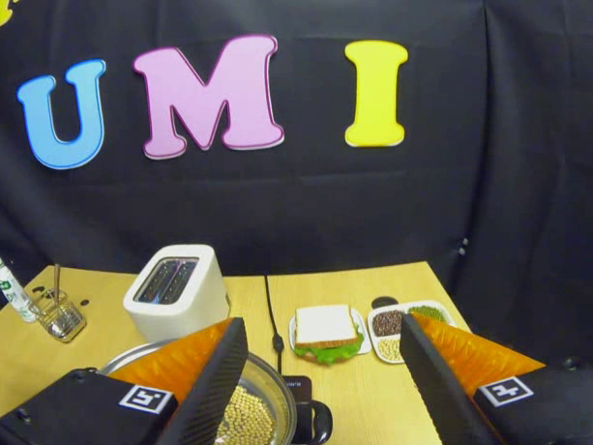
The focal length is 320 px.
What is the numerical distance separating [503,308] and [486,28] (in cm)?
98.9

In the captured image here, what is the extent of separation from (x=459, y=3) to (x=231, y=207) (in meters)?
0.922

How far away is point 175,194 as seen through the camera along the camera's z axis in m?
0.759

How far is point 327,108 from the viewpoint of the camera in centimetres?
69.4

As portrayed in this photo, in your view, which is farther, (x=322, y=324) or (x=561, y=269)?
(x=561, y=269)

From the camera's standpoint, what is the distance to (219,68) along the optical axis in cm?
62.2

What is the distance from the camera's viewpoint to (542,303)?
65.4cm

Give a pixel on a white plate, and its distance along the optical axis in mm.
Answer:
(363, 333), 514 mm

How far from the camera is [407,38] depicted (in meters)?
0.619

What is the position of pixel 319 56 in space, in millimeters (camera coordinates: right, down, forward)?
(49, -438, 631)

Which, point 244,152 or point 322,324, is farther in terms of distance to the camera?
point 244,152

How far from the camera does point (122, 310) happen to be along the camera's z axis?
0.625m

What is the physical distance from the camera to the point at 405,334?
133 millimetres

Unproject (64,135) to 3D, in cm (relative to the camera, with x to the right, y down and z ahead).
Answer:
(-64.6, -23.8, 64.4)

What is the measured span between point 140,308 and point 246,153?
47.3cm

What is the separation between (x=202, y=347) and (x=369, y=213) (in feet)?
2.507

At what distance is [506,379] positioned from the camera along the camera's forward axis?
0.224 feet
